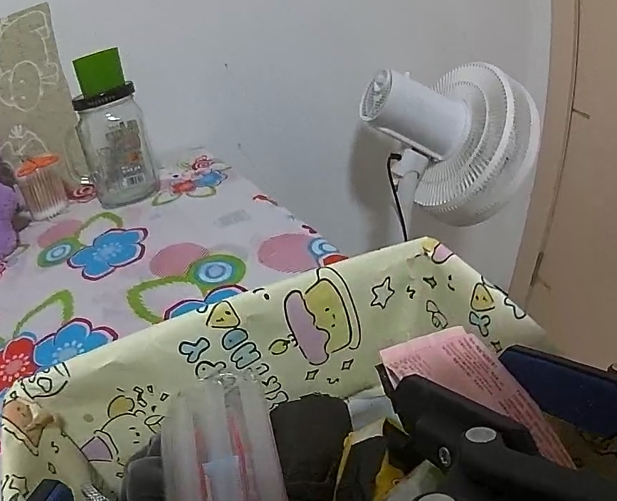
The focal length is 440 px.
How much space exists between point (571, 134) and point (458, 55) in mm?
366

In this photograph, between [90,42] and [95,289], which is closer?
[95,289]

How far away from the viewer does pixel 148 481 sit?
5.36 inches

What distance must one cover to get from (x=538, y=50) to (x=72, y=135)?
104.1 centimetres

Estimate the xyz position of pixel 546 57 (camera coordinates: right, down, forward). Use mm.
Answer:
(616, -536, 939)

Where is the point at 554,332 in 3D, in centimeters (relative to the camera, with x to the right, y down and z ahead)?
(75.0, 19.8, 116.2)

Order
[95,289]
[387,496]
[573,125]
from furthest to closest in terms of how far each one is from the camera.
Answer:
[573,125] > [95,289] > [387,496]

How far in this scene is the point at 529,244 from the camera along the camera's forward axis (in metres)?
1.173

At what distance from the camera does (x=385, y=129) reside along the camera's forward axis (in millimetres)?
642

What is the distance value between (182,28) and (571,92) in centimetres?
87.6

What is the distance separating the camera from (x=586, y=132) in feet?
2.917

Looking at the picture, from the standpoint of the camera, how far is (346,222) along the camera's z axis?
0.875m

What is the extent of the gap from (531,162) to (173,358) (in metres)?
0.590

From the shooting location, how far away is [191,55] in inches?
22.86

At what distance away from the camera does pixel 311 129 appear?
740 millimetres

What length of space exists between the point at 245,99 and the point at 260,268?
1.309 ft

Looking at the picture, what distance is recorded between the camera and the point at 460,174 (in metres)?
0.635

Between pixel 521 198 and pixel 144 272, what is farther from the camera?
pixel 521 198

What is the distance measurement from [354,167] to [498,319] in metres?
0.687

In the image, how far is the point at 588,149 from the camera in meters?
0.899

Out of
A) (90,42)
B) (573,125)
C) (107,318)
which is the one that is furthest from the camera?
(573,125)

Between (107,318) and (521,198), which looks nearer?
(107,318)

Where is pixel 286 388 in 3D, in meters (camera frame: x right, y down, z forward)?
(-0.009, 0.061, 0.187)
